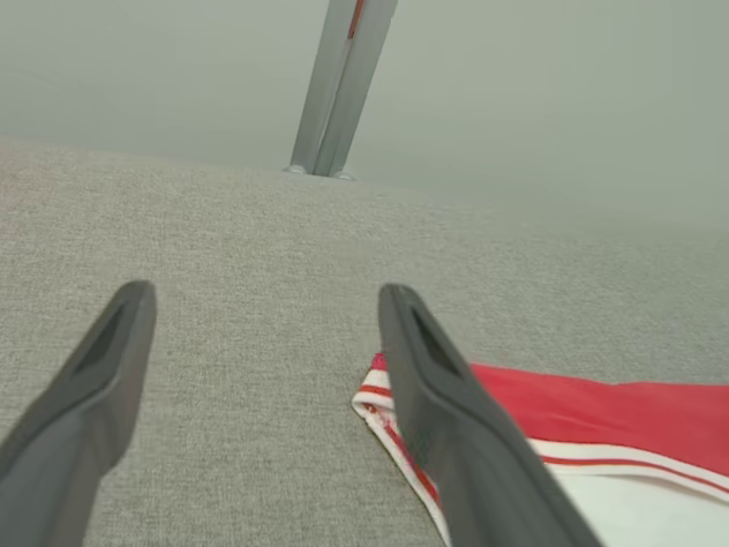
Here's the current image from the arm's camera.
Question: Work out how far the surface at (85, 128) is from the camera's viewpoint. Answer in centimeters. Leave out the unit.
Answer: 63.7

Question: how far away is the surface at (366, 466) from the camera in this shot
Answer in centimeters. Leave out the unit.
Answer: 22.0

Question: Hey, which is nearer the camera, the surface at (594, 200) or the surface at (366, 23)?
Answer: surface at (366, 23)

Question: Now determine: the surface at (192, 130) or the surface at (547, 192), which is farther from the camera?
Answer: surface at (547, 192)

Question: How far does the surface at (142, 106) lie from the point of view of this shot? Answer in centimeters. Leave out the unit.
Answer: 64.2

